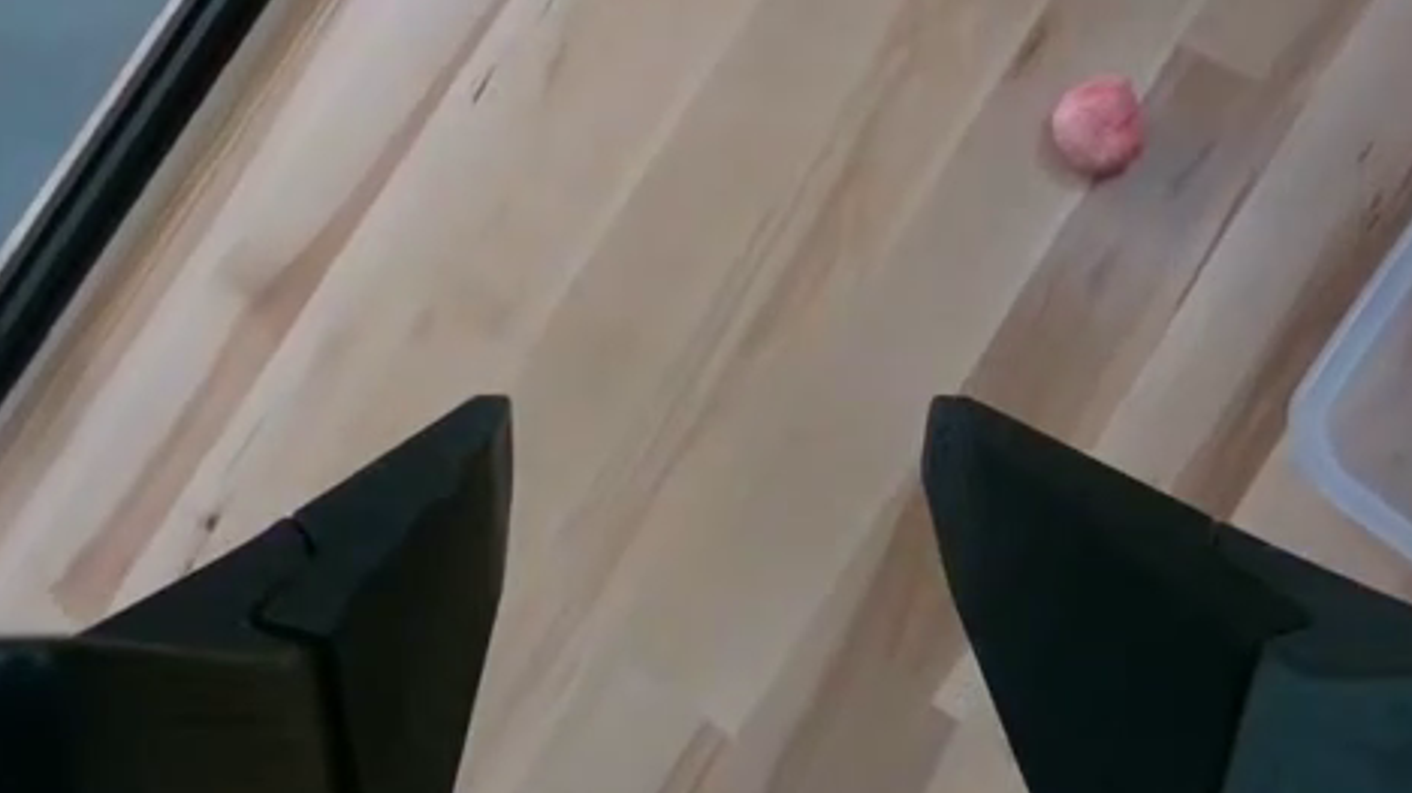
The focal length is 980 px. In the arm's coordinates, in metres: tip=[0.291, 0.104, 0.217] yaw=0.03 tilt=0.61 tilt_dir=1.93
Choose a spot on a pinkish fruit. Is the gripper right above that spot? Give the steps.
Pinkish fruit: pixel (1096, 119)
Where the gripper would land: (837, 485)
Offset right in the picture ~ 0.089 m
Offset up in the picture ~ 0.115 m
Picture right, in the arm's axes = (cos(yaw), sin(yaw)) = (cos(0.03), sin(0.03)) = (1.000, 0.030)
Picture up, in the arm's axes = (-sin(yaw), cos(yaw)) = (-0.030, 1.000)
Move = offset right * picture right + offset up * picture up = 0.089 * (1.000, 0.030) + 0.115 * (-0.030, 1.000) = (0.086, 0.118) m
New position = tip + move = (0.291, 0.104) + (0.086, 0.118) = (0.377, 0.222) m
Length of the move = sqrt(0.086**2 + 0.118**2) = 0.146 m
Lined up (within 0.02 m)? 0.146 >= 0.02, so no
